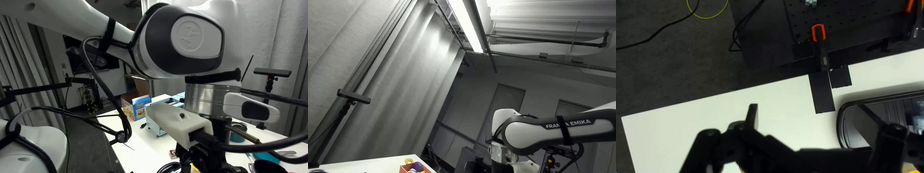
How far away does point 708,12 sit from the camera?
5.081 feet

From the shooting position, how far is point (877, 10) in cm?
41.7

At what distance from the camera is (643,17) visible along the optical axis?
5.510 feet

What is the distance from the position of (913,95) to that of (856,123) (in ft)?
1.16

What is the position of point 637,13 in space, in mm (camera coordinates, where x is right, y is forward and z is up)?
(-1259, 1685, 689)

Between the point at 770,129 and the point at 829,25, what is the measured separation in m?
0.32

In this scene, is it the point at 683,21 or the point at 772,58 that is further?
the point at 683,21

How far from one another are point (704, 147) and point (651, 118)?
0.60m

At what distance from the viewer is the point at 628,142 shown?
603mm

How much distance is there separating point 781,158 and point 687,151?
1.881 ft

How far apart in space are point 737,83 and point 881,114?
125.2cm

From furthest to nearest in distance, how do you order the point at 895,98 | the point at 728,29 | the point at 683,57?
the point at 683,57, the point at 728,29, the point at 895,98

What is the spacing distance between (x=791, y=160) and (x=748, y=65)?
43.2 cm

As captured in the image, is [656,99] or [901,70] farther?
[656,99]

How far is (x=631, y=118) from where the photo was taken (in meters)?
0.60

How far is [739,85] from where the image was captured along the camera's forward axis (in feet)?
5.09

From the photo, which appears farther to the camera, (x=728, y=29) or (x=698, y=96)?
(x=698, y=96)

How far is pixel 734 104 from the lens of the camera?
0.52 meters

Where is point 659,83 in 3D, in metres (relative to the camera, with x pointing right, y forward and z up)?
(-1.070, 1.712, 0.030)

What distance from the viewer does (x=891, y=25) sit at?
0.41m

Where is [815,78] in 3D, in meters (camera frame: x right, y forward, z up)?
(0.120, 0.471, 0.021)

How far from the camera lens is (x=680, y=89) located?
5.483 feet

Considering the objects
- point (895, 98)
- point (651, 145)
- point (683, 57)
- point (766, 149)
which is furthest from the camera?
point (683, 57)
